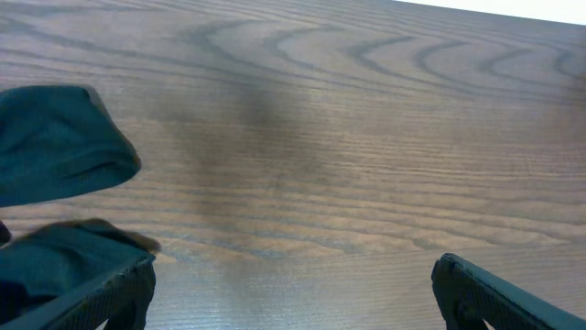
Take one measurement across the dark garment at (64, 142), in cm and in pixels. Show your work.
Physical size: about 10.3 cm
Edge pixels: (57, 86), (71, 196)
Apparent size = sqrt((71 - 57)^2 + (196 - 86)^2) = 111 px
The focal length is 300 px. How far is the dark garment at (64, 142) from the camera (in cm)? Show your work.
Distance = focal length * physical size / apparent size = 300 * 10.3 / 111 = 27.8 cm
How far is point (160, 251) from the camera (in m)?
0.272
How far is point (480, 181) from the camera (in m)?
0.363
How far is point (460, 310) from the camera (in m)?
0.083
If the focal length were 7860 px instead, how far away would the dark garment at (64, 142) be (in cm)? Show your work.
Distance = focal length * physical size / apparent size = 7860 * 10.3 / 111 = 729.4 cm
